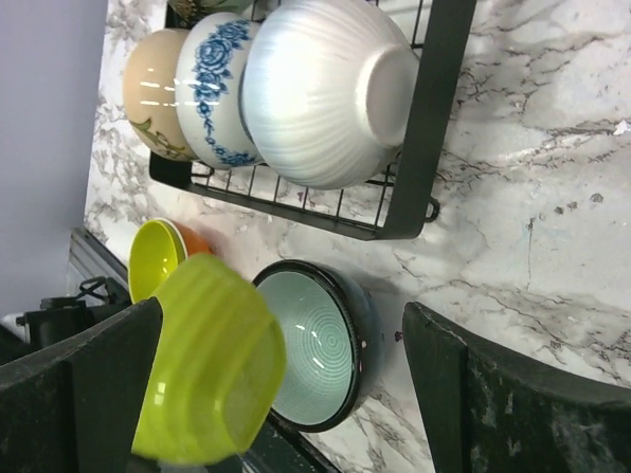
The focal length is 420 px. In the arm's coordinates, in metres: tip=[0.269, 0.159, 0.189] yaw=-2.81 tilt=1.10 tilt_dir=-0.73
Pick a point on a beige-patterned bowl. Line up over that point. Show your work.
Beige-patterned bowl: pixel (151, 64)
Going straight down, the gripper lands at: (472, 286)
Offset right in the image ≈ -0.197 m
Offset up in the image ≈ 0.179 m
Image right, in the arm's axes = (cos(yaw), sin(yaw)) = (cos(-2.81), sin(-2.81)) = (-0.946, -0.326)
Image up, in the arm's axes = (-sin(yaw), cos(yaw)) = (0.326, -0.946)
Move = offset right × image right + offset up × image up = -0.197 × (-0.946, -0.326) + 0.179 × (0.326, -0.946) = (0.245, -0.105) m
Target = tip + move = (0.269, 0.159) + (0.245, -0.105) = (0.514, 0.054) m
Distance to move = √(0.245² + (-0.105)²) = 0.267 m
Lined up before the move (within 0.02 m)? 0.267 ≥ 0.02, so no
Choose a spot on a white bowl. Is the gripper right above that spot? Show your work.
White bowl: pixel (328, 84)
Going straight down, the gripper lands at: (472, 286)
Offset right in the image ≈ -0.026 m
Offset up in the image ≈ 0.111 m
Image right, in the arm's axes = (cos(yaw), sin(yaw)) = (cos(-2.81), sin(-2.81)) = (-0.946, -0.326)
Image up, in the arm's axes = (-sin(yaw), cos(yaw)) = (0.326, -0.946)
Move = offset right × image right + offset up × image up = -0.026 × (-0.946, -0.326) + 0.111 × (0.326, -0.946) = (0.061, -0.097) m
Target = tip + move = (0.269, 0.159) + (0.061, -0.097) = (0.330, 0.062) m
Distance to move = √(0.061² + (-0.097)²) = 0.115 m
Lined up (within 0.02 m)? 0.115 ≥ 0.02, so no
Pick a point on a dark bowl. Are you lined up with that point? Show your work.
Dark bowl: pixel (300, 290)
Going straight down, the gripper lands at: (472, 286)
Offset right in the image ≈ -0.100 m
Offset up in the image ≈ -0.002 m
Image right, in the arm's axes = (cos(yaw), sin(yaw)) = (cos(-2.81), sin(-2.81)) = (-0.946, -0.326)
Image up, in the arm's axes = (-sin(yaw), cos(yaw)) = (0.326, -0.946)
Move = offset right × image right + offset up × image up = -0.100 × (-0.946, -0.326) + (-0.002) × (0.326, -0.946) = (0.094, 0.034) m
Target = tip + move = (0.269, 0.159) + (0.094, 0.034) = (0.363, 0.193) m
Distance to move = √(0.094² + 0.034²) = 0.100 m
Lined up (within 0.02 m)? 0.100 ≥ 0.02, so no
